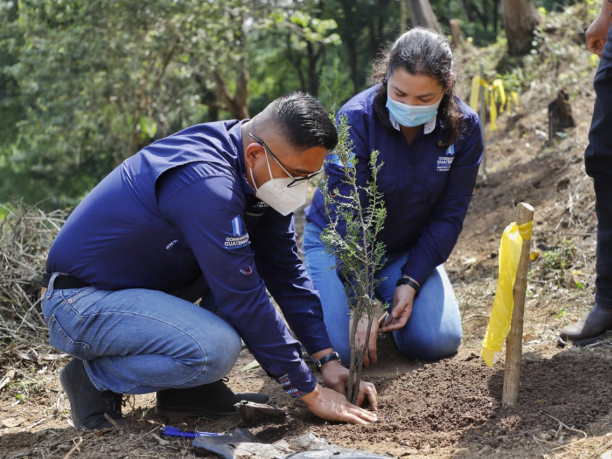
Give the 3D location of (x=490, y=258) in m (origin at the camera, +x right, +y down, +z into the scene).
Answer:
(1.47, 0.23, 5.05)

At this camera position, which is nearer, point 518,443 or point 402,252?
point 518,443

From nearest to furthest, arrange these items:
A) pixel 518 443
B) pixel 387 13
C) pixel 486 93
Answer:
pixel 518 443 → pixel 486 93 → pixel 387 13

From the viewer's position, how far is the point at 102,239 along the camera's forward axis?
8.07 feet

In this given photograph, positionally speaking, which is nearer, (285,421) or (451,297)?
(285,421)

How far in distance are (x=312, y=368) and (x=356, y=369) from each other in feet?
1.14

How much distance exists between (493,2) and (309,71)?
848cm

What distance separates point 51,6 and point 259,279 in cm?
824

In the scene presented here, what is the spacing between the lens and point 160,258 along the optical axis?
2.52 m

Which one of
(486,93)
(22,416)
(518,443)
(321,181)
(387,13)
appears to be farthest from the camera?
(387,13)

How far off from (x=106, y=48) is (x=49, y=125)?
8.04ft

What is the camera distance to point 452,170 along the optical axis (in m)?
3.29

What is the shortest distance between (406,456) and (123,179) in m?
1.50

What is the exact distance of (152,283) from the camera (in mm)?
2602

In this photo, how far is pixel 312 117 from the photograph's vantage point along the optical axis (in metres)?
2.31

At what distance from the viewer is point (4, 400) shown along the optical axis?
3.22 metres

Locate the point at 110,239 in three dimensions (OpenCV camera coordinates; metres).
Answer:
(-0.75, 0.04, 2.45)

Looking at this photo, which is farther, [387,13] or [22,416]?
[387,13]

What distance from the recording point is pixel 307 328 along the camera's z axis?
279cm

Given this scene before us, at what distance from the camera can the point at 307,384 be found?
7.97ft

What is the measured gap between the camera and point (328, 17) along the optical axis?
22.4 meters

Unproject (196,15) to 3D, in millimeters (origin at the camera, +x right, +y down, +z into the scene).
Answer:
(-1628, -3195, 9472)

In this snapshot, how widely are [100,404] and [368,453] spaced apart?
1174mm
